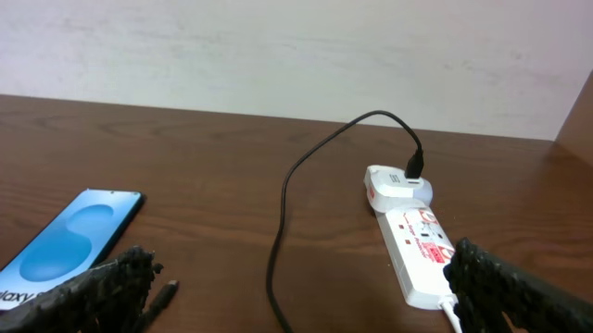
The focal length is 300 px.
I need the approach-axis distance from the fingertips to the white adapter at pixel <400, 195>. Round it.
23 cm

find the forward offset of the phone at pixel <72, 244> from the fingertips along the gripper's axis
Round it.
15 cm

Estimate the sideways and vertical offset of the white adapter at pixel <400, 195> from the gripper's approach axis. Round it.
right 12 cm; down 10 cm

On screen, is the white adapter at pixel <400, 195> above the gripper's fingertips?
yes

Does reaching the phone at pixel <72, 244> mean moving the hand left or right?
left

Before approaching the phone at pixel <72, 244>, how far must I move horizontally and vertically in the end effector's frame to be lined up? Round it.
left 21 cm; down 12 cm

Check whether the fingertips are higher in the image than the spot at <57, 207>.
no

